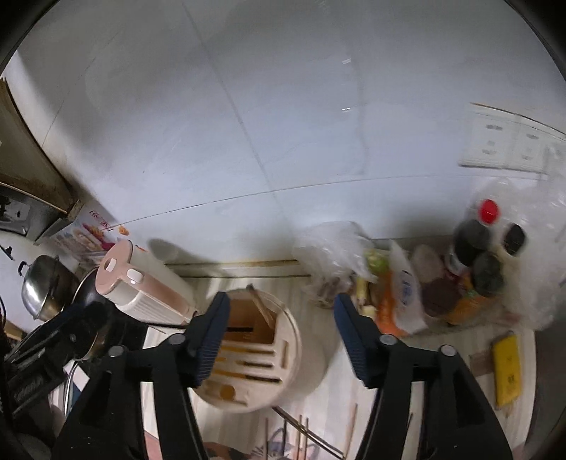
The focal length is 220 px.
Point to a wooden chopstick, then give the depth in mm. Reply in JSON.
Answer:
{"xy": [260, 306], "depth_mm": 237}

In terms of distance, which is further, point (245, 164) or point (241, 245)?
point (241, 245)

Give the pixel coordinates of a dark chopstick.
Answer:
(307, 434)

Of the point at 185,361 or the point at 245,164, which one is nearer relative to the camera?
the point at 185,361

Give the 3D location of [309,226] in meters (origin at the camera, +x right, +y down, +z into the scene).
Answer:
(0.044, -0.024, 0.345)

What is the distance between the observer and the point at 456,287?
0.24m

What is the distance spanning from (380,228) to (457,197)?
14.0 centimetres

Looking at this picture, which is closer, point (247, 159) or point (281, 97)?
point (281, 97)

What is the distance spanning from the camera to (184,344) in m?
0.07

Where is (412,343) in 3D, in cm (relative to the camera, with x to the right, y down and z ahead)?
(24.0, 18.7, 31.5)

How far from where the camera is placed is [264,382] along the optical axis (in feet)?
0.60

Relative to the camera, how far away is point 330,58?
143mm

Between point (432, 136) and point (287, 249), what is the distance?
0.31m

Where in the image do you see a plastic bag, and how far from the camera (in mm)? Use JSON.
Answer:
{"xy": [332, 248], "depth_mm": 306}

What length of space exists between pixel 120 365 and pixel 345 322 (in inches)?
3.89

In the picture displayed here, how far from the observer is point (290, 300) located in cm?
44.7

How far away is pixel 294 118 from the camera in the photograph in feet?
0.67

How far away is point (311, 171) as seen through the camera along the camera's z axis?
0.26 metres

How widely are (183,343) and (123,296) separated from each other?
368mm

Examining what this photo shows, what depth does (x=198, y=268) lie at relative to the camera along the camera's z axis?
528 mm
